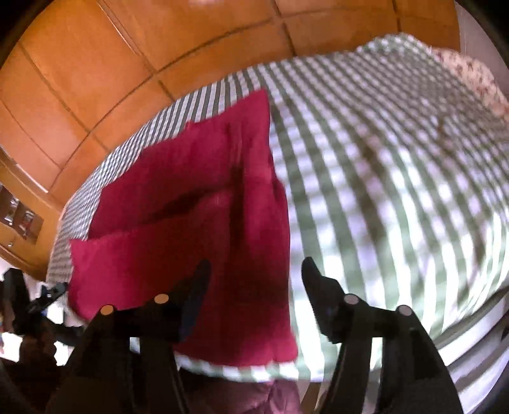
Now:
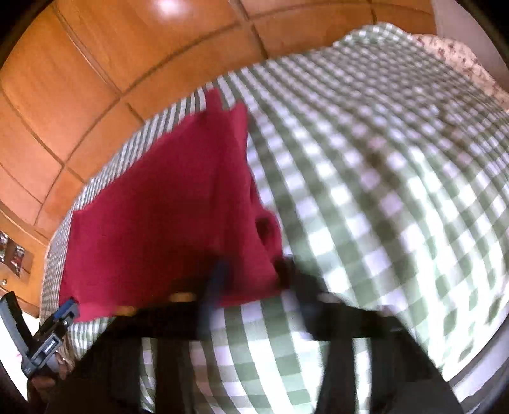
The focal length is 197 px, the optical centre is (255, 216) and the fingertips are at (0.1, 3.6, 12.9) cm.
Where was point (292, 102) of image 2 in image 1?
[311, 99]
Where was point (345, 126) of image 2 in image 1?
[351, 125]
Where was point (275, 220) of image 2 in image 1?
[287, 188]
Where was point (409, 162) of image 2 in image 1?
[397, 159]
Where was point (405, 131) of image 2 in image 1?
[401, 134]
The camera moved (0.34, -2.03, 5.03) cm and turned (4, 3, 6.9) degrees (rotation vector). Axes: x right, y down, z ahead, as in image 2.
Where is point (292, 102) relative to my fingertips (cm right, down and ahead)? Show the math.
In image 1: (311, 99)
Lens distortion: too large to triangulate
Estimated depth ≈ 24.6 cm
Right of the camera ≈ 5.3 cm
Down from the camera ≈ -16.5 cm
From the fingertips = (right, down, depth) - fingertips = (5.3, -16.5, 24.6) - (0.1, 3.6, 12.9) = (5.2, -20.1, 11.7) cm
Would the fingertips close on that exact spot? no
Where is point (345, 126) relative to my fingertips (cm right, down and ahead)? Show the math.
In image 1: (351, 125)
Lens distortion: too large to triangulate
Estimated depth ≈ 18.1 cm
Right of the camera ≈ 9.7 cm
Down from the camera ≈ -9.7 cm
From the fingertips = (right, down, depth) - fingertips = (9.7, -9.7, 18.1) - (0.1, 3.6, 12.9) = (9.6, -13.3, 5.2) cm
Would the fingertips close on that exact spot? no
